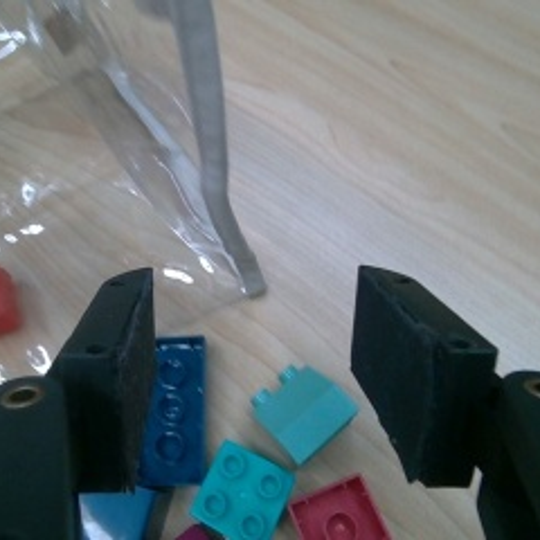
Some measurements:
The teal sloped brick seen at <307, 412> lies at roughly nineteen centimetres from the camera.
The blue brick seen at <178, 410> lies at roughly twenty-one centimetres from the camera.
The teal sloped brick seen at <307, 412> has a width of three centimetres.
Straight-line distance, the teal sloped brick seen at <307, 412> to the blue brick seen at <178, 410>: six centimetres.
